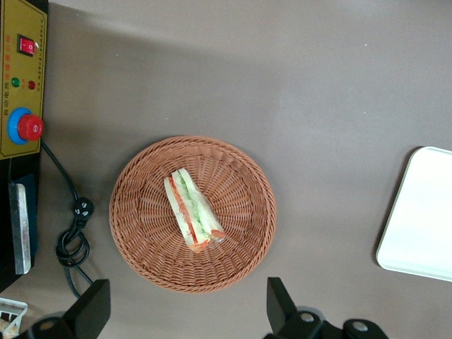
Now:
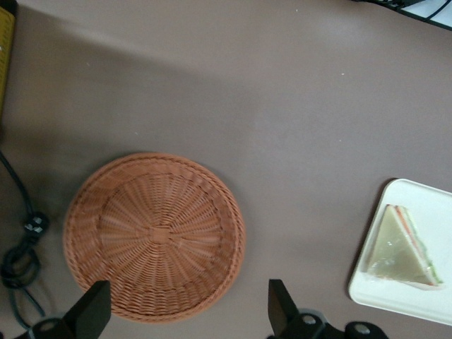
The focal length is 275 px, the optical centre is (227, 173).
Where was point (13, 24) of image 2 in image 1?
[46, 22]
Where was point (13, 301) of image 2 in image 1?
[70, 278]
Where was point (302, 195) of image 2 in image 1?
[328, 169]
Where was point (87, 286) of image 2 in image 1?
[134, 262]
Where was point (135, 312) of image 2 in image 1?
[177, 284]
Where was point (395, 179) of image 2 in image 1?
[421, 147]
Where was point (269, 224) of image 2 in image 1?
[297, 198]
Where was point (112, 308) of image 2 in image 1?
[157, 280]
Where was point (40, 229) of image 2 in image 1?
[87, 213]
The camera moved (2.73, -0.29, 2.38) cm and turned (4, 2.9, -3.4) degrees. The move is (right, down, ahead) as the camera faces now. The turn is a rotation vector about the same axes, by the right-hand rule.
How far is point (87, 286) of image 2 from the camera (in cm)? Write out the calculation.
Match in image 1: (134, 262)
Lens distortion: small
Without the rotation = (134, 262) rotated by (-4, -2.9, 3.4) degrees = (110, 279)
Shift in x = 110 − 87 = 23 px
Pixels from centre = 110 − 227 = -117 px
Depth = (focal length × move right − pixels from centre × move ahead) / shift = (275 × 2.73 − (-117) × 2.38) / 23 = (750.75 − (-278.46)) / 23 = 1029.21 / 23 = 44.7 cm
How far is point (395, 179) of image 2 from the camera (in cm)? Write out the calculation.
Match in image 1: (421, 147)
Lens distortion: small
Without the rotation = (421, 147) rotated by (-4, -2.9, 3.4) degrees = (401, 178)
Shift in x = 401 − 395 = 6 px, too small to triangulate
Depth by eye ≈ 53.3 cm
